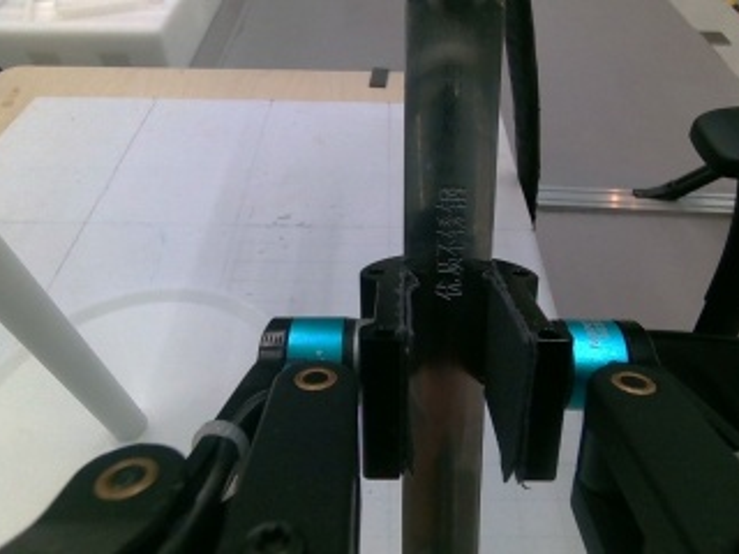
1. How much is the distance from the surface at (x=285, y=121) to the surface at (x=444, y=532)? Measure in inches. Format: JSON
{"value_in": 18.8}
2. At what distance from the camera does the surface at (x=444, y=532) appear? Measure in inches. Format: JSON
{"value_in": 4.0}
3. between the surface at (x=633, y=386) and the surface at (x=285, y=121) which is further from camera
Format: JSON
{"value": "surface at (x=285, y=121)"}
4. Please compute the straight-line distance between the surface at (x=633, y=386) and the surface at (x=248, y=407). Measure in inches. Format: JSON
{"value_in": 2.1}
5. Estimate depth: the surface at (x=460, y=255). Measure in inches. Format: JSON
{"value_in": 3.6}
6. Estimate the true distance between the surface at (x=647, y=162) and the surface at (x=583, y=220). Measure in inches. Format: JSON
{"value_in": 14.3}
7. Checking: how far is the surface at (x=583, y=220) from my camera right now? Measure in inches. Format: JSON
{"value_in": 50.5}
